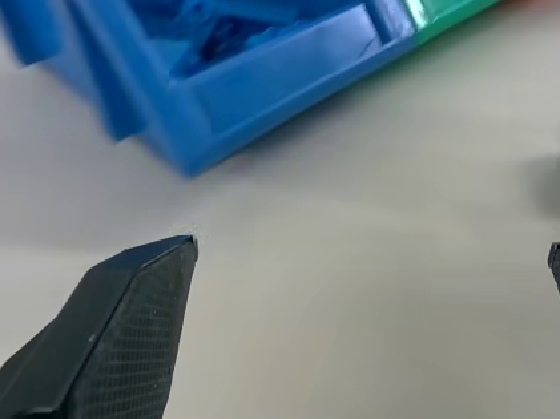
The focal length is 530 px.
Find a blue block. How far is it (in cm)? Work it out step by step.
Position in the image: (204, 23)
Opposite edges: (8, 39), (411, 39)
Apparent span = 411 - 8 = 403 px
Real span: about 18.8 cm
Distance from the camera = focal length * real span / apparent span = 530 * 18.8 / 403 = 24.7 cm
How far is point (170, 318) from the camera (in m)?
0.087
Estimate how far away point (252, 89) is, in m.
0.184
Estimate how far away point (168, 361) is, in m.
0.084
